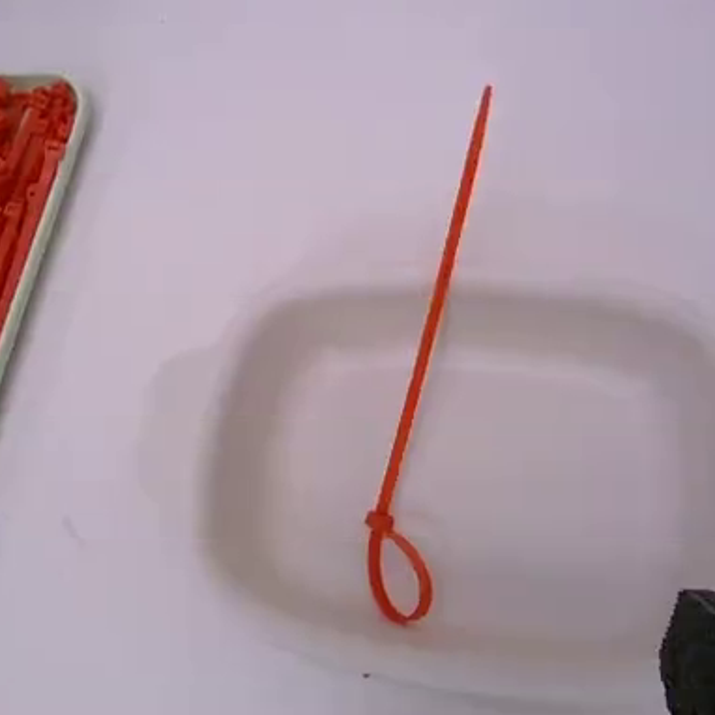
How much does the wrist need to advance for the fingertips to be even with the white dish at (685, 472)?
(A) 15.4 cm
(B) 49.7 cm
(C) 22.7 cm
(D) 33.6 cm
(A) 15.4 cm
Relative to my gripper, is the white dish at (685, 472) on the left or the right?
(A) left
(B) right
(B) right
